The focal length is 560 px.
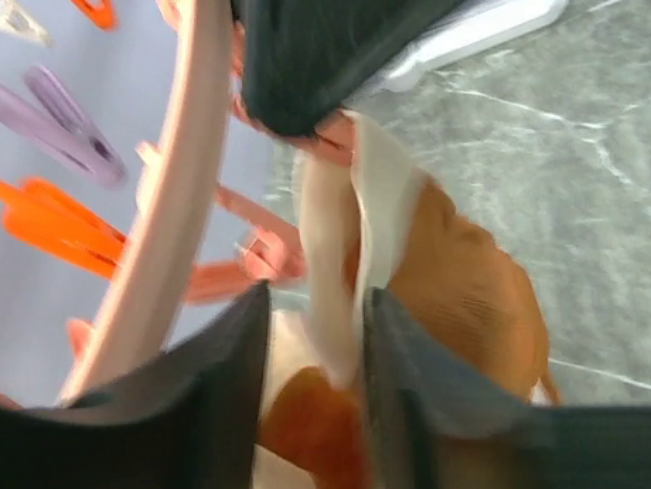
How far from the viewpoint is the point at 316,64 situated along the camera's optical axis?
9.1cm

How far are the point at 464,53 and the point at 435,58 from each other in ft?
0.107

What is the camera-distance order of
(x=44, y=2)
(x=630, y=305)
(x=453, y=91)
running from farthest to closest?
(x=453, y=91)
(x=44, y=2)
(x=630, y=305)

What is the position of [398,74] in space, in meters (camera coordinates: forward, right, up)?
(0.617, 0.082, 0.191)

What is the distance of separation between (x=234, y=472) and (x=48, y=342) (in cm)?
38.9

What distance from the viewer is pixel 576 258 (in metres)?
0.451

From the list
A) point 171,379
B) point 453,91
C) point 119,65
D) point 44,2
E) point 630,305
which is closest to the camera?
point 171,379

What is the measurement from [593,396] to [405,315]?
13.72 inches

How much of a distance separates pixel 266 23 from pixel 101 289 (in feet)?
1.466

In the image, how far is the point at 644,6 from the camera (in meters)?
0.510

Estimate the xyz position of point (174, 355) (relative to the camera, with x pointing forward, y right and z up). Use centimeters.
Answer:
(9.7, -2.6, -1.9)

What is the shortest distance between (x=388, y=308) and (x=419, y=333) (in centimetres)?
1.8

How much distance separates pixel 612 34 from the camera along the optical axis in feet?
1.696

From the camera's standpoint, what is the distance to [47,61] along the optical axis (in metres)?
0.487

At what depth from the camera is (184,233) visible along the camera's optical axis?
119mm

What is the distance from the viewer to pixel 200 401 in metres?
0.083

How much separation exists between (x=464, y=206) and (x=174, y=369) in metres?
0.469

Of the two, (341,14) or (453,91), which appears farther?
(453,91)

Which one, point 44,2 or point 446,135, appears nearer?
point 44,2

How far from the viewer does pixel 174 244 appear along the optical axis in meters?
0.117

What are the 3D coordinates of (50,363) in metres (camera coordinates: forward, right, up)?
(0.437, -0.214, -0.092)

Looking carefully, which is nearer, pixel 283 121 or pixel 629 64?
pixel 283 121

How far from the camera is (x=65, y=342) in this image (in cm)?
45.1
